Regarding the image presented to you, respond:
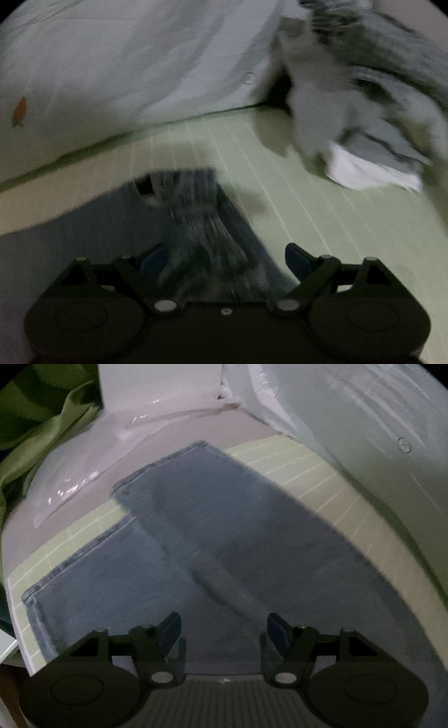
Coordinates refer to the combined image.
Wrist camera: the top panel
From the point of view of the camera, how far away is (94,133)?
0.341 m

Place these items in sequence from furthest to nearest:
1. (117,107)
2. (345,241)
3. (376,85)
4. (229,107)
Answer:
(229,107)
(117,107)
(345,241)
(376,85)

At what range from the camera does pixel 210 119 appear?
1.370 feet

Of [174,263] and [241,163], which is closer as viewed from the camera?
[174,263]

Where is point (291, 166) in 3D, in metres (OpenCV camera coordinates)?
(0.098, -0.041, 0.314)

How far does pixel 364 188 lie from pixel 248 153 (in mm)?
198

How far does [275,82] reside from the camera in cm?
39.3

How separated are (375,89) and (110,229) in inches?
13.78

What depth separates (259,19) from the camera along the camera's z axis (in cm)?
26.9

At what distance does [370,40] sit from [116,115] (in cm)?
40.0

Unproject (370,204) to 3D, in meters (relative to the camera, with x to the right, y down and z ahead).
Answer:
(0.212, 0.017, 0.259)

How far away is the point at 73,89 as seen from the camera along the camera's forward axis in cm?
24.4

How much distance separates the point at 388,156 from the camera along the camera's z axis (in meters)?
0.231

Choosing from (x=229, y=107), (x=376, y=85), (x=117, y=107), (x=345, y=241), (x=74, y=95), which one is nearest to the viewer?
(x=376, y=85)

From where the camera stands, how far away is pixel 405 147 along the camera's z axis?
0.225 meters

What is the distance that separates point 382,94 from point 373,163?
11.3 centimetres

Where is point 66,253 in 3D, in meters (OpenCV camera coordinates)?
(-0.219, 0.081, 0.207)

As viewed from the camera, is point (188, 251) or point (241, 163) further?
point (241, 163)

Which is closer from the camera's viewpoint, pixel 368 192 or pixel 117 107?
pixel 368 192

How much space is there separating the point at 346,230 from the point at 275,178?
12.5 cm

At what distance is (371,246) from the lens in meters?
0.214

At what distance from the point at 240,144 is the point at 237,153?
0.086ft

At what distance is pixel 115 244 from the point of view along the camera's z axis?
21.9cm
